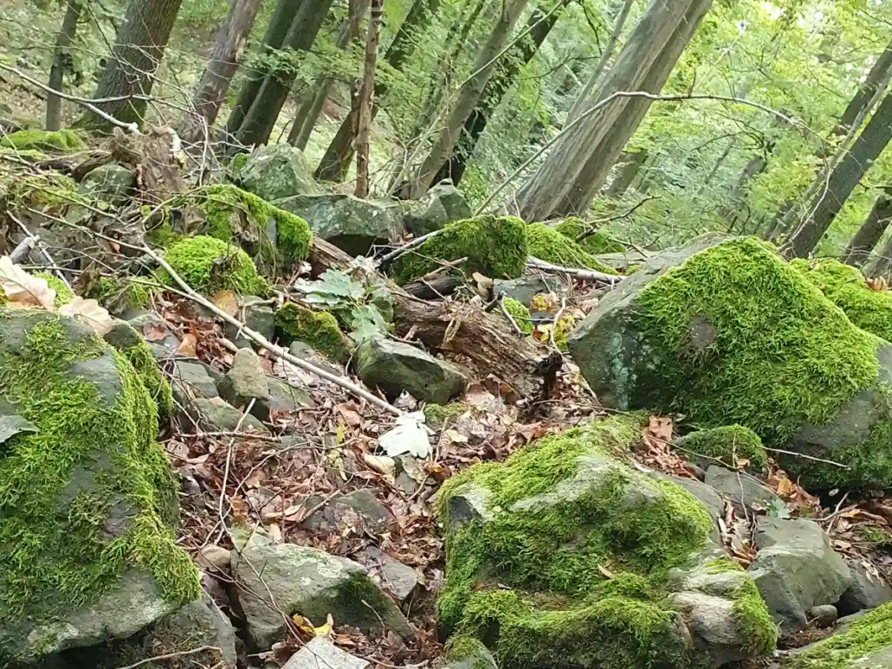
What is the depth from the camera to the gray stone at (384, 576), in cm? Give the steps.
Edge pixels: (360, 550), (411, 594)
Physical size across the view ≈ 28.4 cm
Size in the image = √((411 − 360)² + (594 − 550)²) = 67 px
Focal length ≈ 730 px
Depth = focal length × physical size / size in the image = 730 × 28.4 / 67 = 309.4 cm
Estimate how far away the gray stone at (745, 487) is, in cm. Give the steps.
Edge pixels: (707, 468), (787, 515)
Physical size across the view ≈ 47.5 cm
Size in the image = √((787 − 707)² + (515 − 468)²) = 93 px
Depth = focal length × physical size / size in the image = 730 × 47.5 / 93 = 372.8 cm
